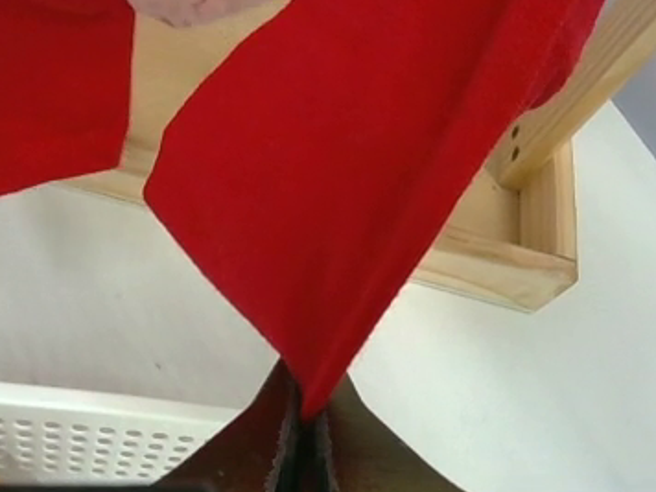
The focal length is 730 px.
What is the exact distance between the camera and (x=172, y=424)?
1.014 ft

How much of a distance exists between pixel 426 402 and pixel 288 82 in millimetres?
343

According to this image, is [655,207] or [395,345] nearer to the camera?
[395,345]

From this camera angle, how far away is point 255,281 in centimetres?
13.4

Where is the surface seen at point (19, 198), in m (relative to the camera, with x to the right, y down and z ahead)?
(-0.183, -0.028, 0.424)

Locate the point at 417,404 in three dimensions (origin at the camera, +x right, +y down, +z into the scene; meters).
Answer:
(0.055, 0.098, 0.442)

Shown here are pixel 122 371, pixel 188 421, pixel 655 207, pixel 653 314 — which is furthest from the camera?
pixel 655 207

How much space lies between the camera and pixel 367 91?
117 mm

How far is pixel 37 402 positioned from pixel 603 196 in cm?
45.6

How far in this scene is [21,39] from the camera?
0.24 meters

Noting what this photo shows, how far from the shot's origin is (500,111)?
0.10m

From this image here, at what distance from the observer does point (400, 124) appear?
112mm

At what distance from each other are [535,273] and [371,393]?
0.419 ft

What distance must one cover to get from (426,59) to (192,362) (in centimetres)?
32.8

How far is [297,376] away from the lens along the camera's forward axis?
120mm

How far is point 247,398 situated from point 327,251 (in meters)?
0.30

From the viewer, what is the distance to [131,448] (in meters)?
0.33

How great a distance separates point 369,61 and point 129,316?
1.066 feet

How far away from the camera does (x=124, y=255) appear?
427 mm

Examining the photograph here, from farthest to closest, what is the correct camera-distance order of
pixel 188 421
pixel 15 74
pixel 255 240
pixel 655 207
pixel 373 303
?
pixel 655 207
pixel 188 421
pixel 15 74
pixel 255 240
pixel 373 303

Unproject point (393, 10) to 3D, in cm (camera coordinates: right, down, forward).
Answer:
(1.0, -3.7, 11.4)

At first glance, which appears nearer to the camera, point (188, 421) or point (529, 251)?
point (188, 421)
